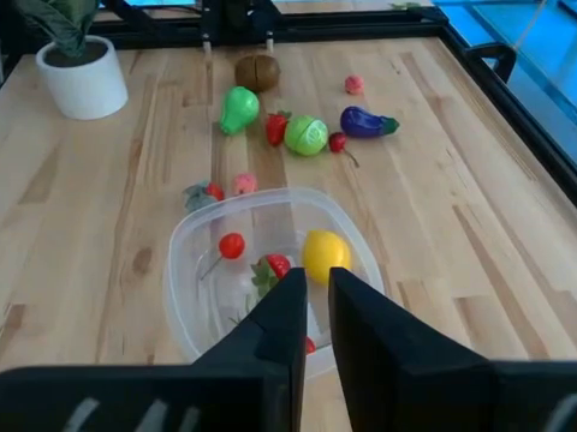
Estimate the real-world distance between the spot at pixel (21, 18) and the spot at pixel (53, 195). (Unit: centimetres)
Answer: ~43.5 centimetres
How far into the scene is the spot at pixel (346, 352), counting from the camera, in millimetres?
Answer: ~84 millimetres
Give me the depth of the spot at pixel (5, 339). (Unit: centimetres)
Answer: ~33.4 centimetres
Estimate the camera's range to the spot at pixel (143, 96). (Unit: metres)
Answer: ~0.598 metres
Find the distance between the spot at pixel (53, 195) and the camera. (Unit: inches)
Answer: ~17.9 inches
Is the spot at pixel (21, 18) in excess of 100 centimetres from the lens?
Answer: No
